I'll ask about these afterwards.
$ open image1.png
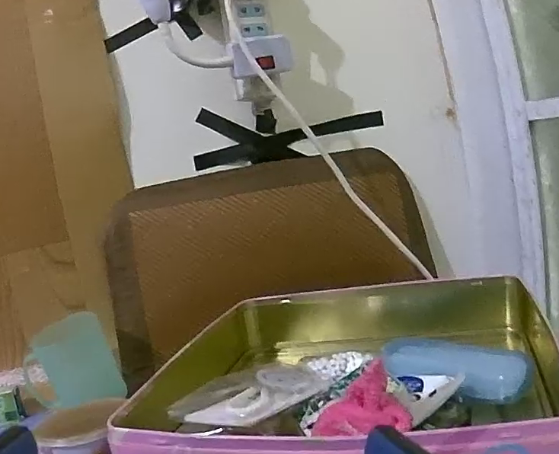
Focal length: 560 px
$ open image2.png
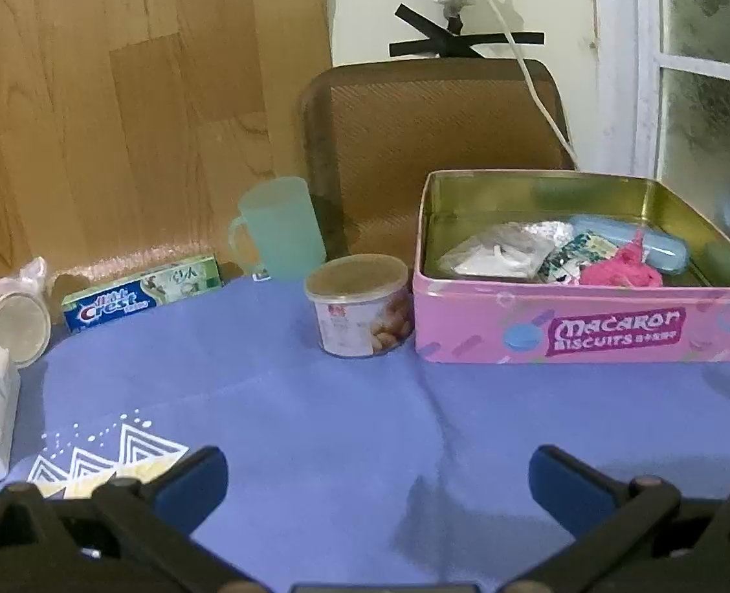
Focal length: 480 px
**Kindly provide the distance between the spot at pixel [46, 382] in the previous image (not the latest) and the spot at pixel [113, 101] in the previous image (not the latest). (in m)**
It's about 0.325 m.

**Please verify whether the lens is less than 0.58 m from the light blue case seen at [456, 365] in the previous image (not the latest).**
Yes.

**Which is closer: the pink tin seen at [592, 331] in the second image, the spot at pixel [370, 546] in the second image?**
The spot at pixel [370, 546] in the second image, I think.

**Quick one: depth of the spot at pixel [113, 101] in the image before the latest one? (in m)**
I'd estimate 0.623 m.

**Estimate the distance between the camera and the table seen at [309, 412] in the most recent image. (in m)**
Roughly 0.324 m.

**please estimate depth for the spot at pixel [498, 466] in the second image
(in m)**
The camera is 0.263 m from the spot at pixel [498, 466] in the second image.

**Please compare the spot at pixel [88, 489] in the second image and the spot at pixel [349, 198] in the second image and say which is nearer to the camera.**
I'd say the spot at pixel [88, 489] in the second image.

